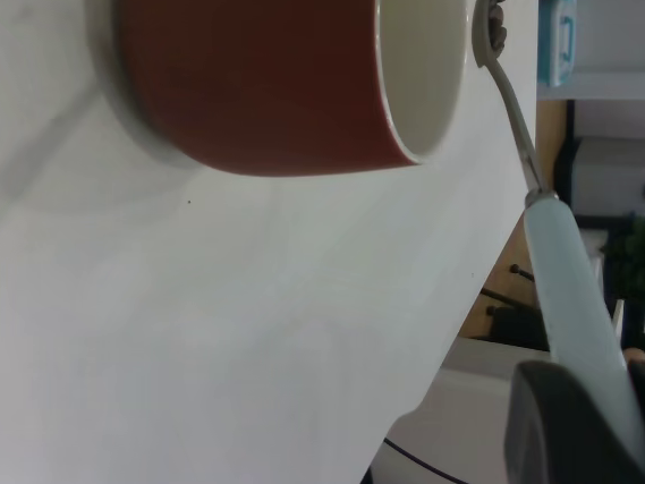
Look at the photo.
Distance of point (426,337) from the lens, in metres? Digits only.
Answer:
0.55
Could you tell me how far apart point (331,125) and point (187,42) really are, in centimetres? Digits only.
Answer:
5
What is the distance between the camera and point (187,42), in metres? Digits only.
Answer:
0.20
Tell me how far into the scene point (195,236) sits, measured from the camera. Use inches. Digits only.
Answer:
11
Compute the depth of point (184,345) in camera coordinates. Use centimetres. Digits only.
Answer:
27
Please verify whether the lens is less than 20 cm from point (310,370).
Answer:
nope
